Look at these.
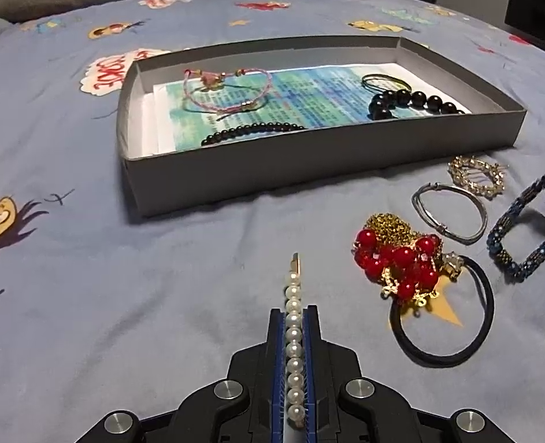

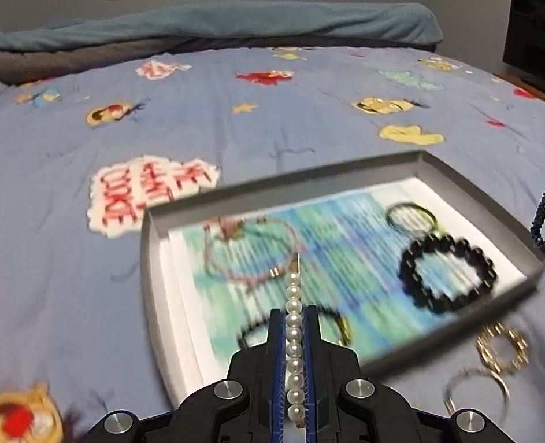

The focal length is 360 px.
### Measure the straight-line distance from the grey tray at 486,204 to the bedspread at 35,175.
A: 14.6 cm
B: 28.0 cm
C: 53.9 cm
C

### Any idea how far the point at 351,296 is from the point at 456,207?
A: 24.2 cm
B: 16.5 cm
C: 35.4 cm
B

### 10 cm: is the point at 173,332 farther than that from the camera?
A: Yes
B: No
A

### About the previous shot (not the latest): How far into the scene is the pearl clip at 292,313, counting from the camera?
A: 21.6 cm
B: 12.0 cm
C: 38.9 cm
B

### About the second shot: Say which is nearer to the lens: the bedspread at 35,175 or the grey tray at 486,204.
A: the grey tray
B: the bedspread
A

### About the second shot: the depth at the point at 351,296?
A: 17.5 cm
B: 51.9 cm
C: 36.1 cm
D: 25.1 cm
D

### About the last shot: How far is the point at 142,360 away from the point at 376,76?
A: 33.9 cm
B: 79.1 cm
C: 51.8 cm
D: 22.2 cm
B

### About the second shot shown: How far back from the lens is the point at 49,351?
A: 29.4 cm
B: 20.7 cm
B

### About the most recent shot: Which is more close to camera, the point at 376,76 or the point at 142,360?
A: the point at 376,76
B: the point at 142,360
B

